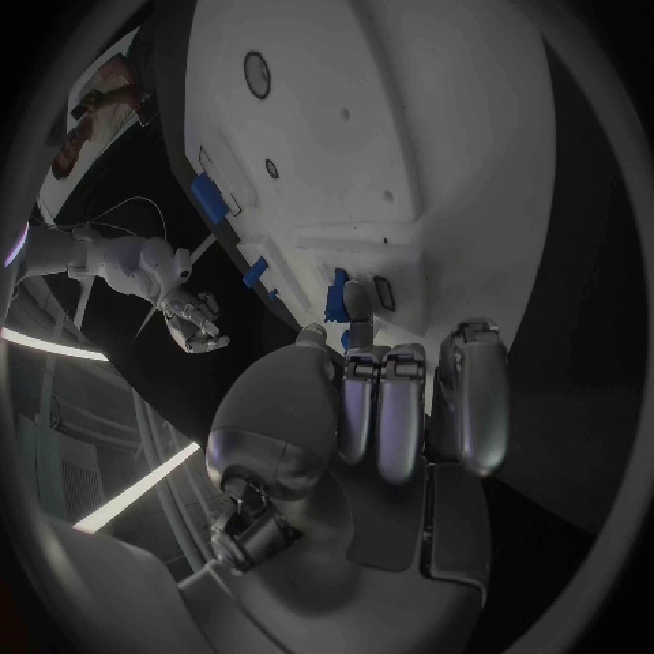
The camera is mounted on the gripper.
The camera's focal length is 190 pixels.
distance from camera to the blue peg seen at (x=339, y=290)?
12.5 centimeters.
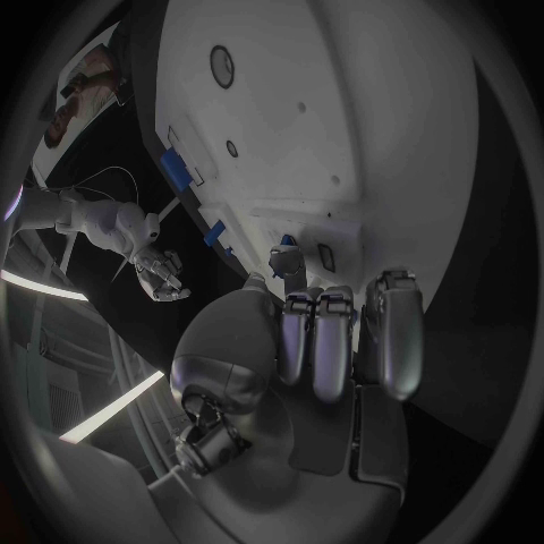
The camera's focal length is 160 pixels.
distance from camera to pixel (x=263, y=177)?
10.2 centimeters.
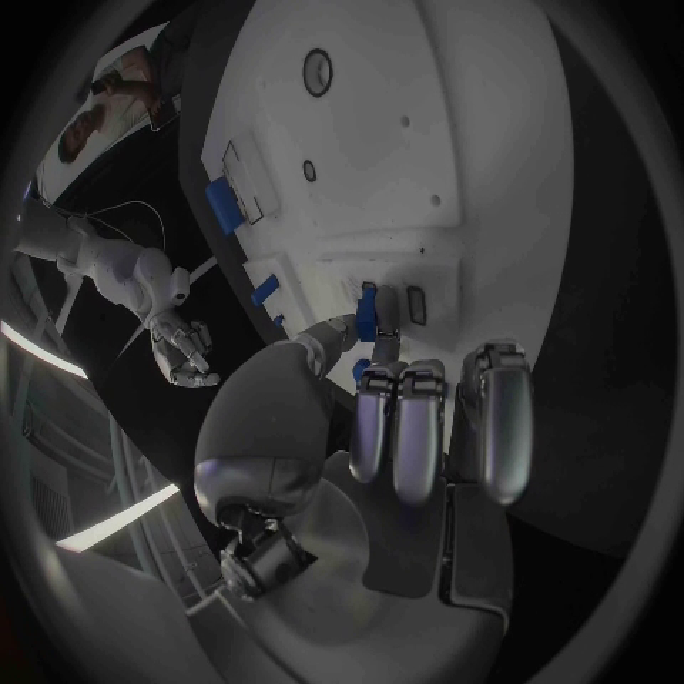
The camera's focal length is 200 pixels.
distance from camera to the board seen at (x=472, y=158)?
5.7 centimeters.
